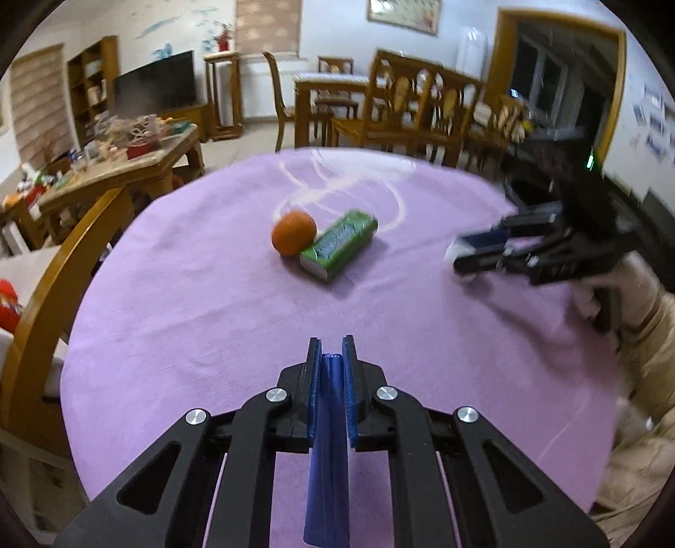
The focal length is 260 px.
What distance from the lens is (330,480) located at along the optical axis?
70 mm

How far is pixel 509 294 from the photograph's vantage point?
0.688ft

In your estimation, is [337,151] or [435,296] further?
[337,151]

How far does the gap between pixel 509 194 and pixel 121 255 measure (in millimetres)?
568

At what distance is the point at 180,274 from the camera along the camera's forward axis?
0.200 meters

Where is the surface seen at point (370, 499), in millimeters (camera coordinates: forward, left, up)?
(103, -21, -117)

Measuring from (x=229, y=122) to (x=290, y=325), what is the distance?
3498mm

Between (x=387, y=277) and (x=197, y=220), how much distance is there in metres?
0.207

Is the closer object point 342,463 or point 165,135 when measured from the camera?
point 342,463

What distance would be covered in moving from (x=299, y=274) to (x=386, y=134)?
1.540 meters

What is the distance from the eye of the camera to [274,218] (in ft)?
0.855

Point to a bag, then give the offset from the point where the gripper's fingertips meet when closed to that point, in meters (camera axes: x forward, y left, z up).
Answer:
(328,460), offset (-0.055, 0.001, -0.027)

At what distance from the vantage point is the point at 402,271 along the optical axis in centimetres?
22.0

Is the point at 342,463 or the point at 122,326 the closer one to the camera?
the point at 342,463

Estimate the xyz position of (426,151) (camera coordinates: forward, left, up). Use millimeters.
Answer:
(2439, -1023, 1415)

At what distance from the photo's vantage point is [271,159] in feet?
1.140

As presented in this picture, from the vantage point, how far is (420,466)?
45mm

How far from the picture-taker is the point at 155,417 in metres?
0.119
